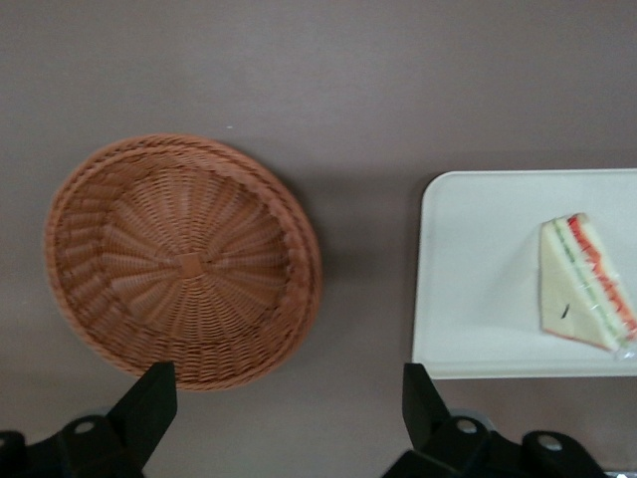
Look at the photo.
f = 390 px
- the surface at (324,52) depth from viewpoint: 0.39 m
- farther of the surface at (541,377) and the surface at (312,69): The surface at (541,377)
- farther one between the surface at (285,99) and the surface at (523,334): The surface at (523,334)
- the surface at (445,147) observed depth: 0.42 m
- the surface at (65,137) z-depth: 0.42 m
